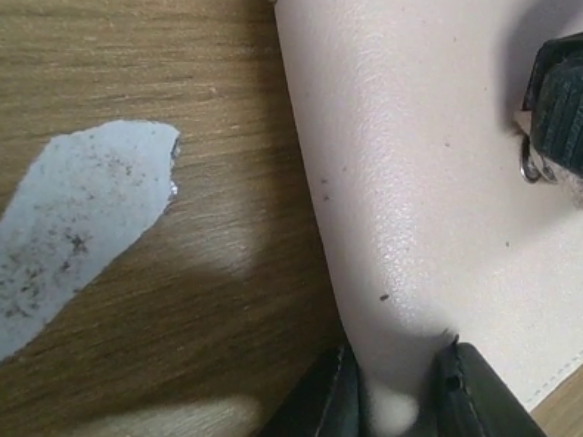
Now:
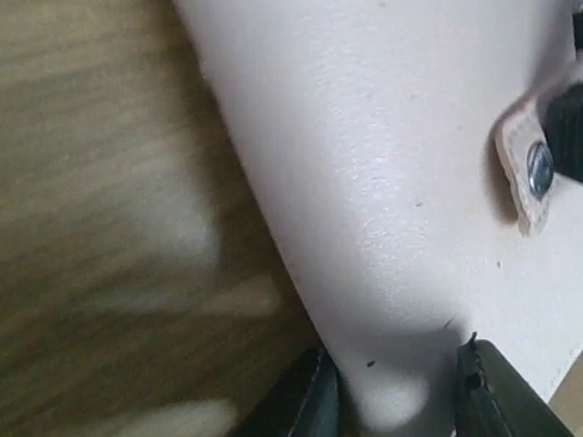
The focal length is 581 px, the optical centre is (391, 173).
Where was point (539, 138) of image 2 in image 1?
moved
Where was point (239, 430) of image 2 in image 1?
on the gripper
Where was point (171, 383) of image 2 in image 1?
moved
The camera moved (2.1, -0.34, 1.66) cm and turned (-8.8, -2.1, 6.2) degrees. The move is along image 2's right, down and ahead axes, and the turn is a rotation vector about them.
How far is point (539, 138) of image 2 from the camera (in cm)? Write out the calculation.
Same point in image 1: it moved, so can't triangulate
Depth ≈ 10.3 cm
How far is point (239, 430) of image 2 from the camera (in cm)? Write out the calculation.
Same point in image 1: it moves with the camera, so can't triangulate
Depth ≈ 6.5 cm
